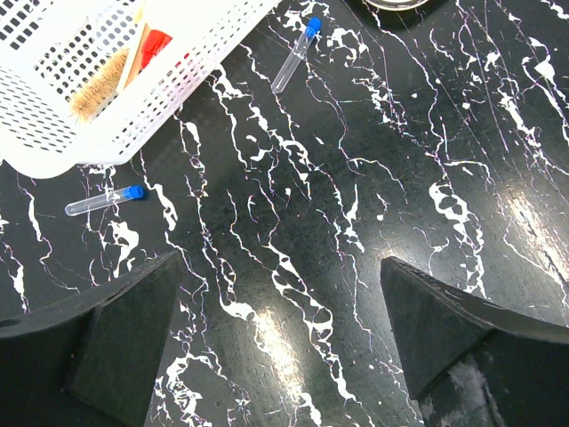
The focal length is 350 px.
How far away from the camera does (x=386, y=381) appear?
0.30 meters

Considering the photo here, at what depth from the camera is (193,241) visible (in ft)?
1.12

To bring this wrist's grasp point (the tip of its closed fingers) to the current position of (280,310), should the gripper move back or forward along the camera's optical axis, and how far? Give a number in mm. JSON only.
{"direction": "forward", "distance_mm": 171}

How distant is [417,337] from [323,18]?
356 mm

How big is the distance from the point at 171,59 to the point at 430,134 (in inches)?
9.41

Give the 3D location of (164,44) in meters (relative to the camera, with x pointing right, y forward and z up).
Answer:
(-0.118, 0.333, 0.166)

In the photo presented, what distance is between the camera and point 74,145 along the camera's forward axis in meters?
0.26

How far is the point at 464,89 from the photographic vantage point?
0.33 metres

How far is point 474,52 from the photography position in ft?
1.10

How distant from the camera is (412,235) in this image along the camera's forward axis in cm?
31.6

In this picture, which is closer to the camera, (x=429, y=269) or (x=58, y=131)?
(x=429, y=269)

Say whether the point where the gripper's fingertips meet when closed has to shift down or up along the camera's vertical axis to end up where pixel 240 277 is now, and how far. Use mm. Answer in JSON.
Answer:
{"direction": "down", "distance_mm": 38}

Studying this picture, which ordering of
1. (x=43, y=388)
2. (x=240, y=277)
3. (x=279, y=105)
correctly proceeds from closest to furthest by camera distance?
(x=43, y=388)
(x=240, y=277)
(x=279, y=105)

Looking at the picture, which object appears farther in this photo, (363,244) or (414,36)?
(414,36)

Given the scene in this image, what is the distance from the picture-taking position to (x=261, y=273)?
328 millimetres

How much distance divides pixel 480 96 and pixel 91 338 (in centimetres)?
36.8

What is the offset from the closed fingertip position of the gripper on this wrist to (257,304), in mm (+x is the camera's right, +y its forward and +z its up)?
(-25, 175, -63)

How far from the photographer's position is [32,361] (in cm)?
6.1

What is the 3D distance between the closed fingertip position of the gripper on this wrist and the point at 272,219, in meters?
0.19

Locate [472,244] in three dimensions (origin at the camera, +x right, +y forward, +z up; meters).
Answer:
(0.167, 0.307, -0.024)

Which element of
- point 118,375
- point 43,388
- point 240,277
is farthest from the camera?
point 240,277

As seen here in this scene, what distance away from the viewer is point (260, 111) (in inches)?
14.02

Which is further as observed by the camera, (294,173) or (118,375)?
(294,173)

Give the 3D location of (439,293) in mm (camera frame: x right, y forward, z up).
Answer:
(44, 100, -22)

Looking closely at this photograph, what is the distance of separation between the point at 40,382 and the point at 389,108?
34.0 centimetres

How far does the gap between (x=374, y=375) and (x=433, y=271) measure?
10.5cm

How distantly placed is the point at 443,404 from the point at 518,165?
29.5cm
